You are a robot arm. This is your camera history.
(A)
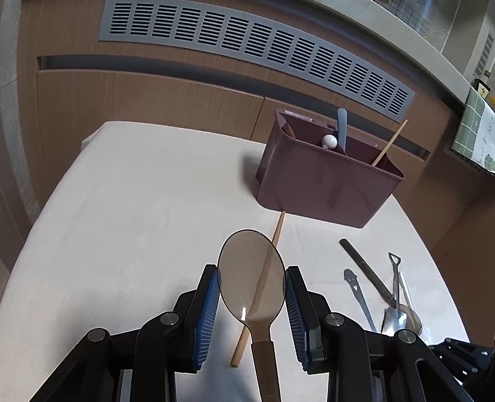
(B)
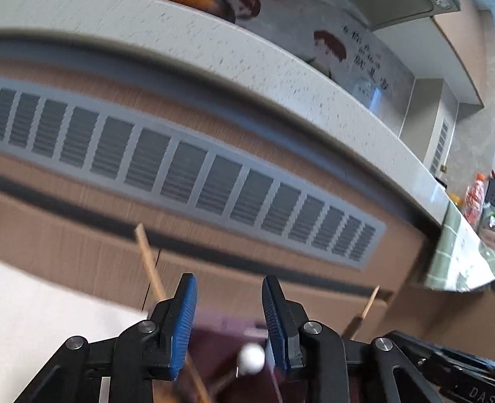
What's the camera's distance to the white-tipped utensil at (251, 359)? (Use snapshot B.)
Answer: Roughly 0.155 meters.
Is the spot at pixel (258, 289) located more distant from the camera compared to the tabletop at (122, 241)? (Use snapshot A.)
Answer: no
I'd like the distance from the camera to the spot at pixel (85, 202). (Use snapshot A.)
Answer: 0.237 meters.
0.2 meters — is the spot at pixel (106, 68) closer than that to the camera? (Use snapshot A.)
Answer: no
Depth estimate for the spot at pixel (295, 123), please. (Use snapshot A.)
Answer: Maybe 0.318 meters.
